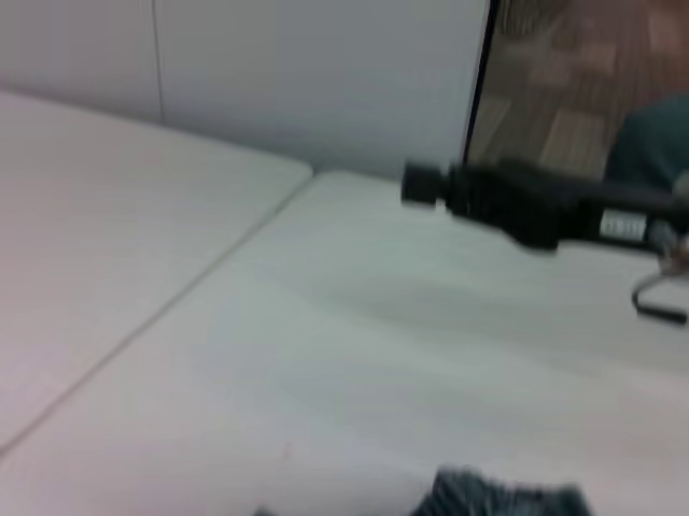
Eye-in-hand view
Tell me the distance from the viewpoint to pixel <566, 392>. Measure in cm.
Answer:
44.5cm.
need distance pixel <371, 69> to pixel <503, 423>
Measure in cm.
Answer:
45.4cm.
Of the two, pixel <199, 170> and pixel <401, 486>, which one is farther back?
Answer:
Pixel <199, 170>.
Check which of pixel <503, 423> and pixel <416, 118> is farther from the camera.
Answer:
Pixel <416, 118>.
